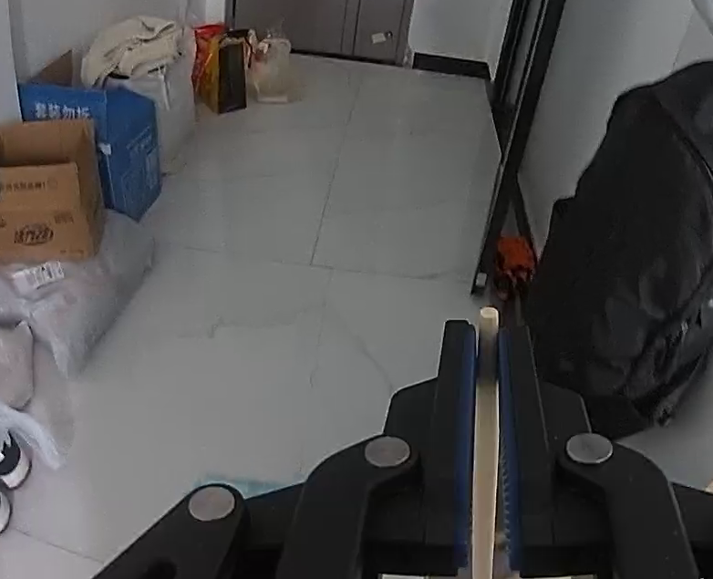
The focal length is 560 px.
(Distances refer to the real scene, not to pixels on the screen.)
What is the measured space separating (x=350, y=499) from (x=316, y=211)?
144.0 cm

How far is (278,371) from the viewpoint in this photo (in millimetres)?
1091

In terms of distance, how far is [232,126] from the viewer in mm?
1794

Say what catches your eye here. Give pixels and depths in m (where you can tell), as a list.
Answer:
- pale chopstick [484, 476]
- black backpack [666, 239]: 0.449 m

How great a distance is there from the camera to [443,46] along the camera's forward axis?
7.612 feet

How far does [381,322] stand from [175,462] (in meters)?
0.533

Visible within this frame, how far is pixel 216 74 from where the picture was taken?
176.9 cm

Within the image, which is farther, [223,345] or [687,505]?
[223,345]

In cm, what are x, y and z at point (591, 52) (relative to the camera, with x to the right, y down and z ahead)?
(48.5, -49.7, 103.2)

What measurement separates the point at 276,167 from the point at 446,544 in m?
1.631

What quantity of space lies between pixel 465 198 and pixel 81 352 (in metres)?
1.123

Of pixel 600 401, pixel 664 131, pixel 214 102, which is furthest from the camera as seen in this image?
pixel 214 102

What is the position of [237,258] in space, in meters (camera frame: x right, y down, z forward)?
(-0.285, -0.067, 1.321)

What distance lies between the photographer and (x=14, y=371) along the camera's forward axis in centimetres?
93.1

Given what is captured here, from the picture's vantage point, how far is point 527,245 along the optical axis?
1.318m

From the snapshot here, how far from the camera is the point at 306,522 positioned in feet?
0.236

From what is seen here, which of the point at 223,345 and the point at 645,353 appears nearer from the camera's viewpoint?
the point at 645,353

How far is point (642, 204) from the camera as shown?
0.484m
